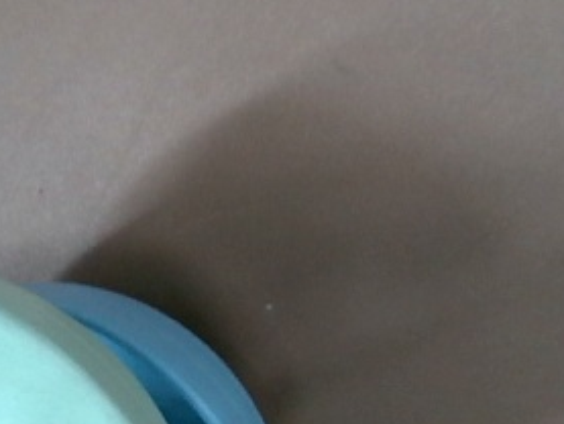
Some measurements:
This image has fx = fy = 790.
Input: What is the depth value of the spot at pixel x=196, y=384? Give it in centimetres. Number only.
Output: 18.5
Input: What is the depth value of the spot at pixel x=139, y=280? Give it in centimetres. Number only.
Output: 23.1
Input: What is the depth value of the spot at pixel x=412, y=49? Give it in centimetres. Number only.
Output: 20.0
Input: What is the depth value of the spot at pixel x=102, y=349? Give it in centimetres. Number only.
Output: 15.0
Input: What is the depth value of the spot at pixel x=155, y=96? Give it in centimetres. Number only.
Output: 21.9
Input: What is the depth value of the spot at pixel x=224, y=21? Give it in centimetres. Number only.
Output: 21.0
